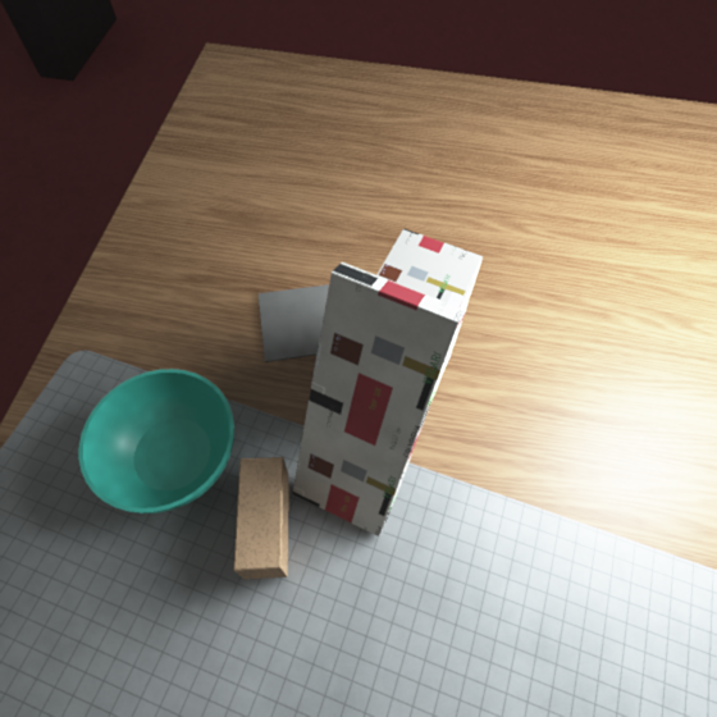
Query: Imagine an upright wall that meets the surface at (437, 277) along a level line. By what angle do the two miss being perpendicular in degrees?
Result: about 0 degrees
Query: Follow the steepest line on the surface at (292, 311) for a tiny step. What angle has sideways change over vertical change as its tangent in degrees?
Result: about 90 degrees
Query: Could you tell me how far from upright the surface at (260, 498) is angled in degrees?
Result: about 90 degrees
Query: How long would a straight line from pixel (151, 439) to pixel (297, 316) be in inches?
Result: about 6.6 inches
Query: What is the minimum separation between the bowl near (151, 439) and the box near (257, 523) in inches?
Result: about 0.4 inches
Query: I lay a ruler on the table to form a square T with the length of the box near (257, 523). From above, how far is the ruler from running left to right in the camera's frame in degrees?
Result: about 4 degrees
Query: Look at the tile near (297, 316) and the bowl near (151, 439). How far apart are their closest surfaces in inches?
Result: about 2.5 inches
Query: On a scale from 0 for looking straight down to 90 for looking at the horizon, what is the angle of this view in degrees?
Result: about 29 degrees
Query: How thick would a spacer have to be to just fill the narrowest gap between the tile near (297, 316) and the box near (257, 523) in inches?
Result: about 4.2 inches
